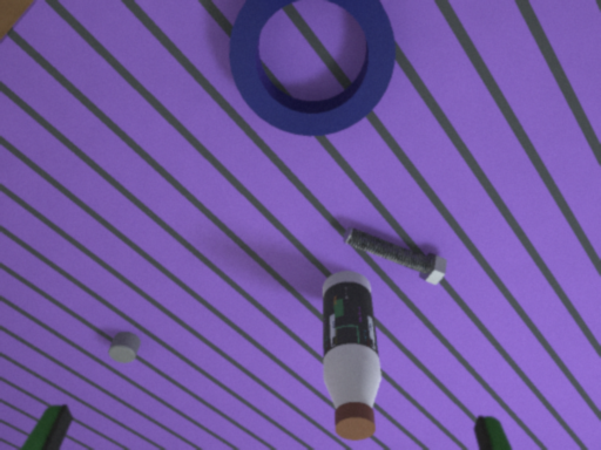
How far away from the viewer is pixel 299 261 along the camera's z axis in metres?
0.463

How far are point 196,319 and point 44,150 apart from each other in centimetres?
22.1

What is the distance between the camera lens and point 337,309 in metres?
0.429

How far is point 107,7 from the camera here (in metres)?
0.335

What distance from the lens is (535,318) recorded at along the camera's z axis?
49.6 cm

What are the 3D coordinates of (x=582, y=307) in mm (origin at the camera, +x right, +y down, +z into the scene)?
(281, 82, 485)

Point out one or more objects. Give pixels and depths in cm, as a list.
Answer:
- cylinder [125,347]: 51.2 cm
- bolt [399,254]: 43.0 cm
- bottle [350,353]: 38.7 cm

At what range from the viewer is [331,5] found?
32.9cm

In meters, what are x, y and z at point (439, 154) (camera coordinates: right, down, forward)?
(0.112, -0.057, 0.391)

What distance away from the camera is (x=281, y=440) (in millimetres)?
644

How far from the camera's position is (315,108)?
1.170 feet

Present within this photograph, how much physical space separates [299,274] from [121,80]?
23.2 cm

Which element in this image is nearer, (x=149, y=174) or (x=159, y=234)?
(x=149, y=174)

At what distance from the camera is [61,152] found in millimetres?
402

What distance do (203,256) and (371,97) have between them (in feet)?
0.725

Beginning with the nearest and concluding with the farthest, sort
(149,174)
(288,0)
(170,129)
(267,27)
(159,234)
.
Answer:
(288,0)
(267,27)
(170,129)
(149,174)
(159,234)

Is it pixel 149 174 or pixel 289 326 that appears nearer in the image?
pixel 149 174

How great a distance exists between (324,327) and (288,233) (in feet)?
0.294
